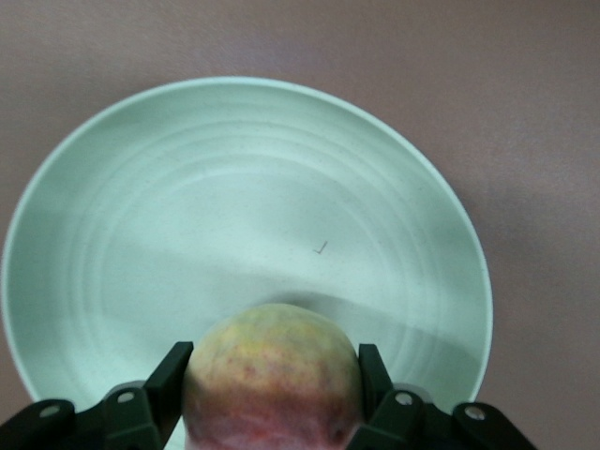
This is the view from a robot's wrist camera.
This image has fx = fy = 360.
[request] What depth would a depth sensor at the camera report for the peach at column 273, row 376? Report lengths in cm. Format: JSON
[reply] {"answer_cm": 12.3}
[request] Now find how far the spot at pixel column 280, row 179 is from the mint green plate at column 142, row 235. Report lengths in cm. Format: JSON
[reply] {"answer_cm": 7.5}
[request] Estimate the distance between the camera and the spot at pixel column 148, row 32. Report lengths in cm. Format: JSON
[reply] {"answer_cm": 16.2}
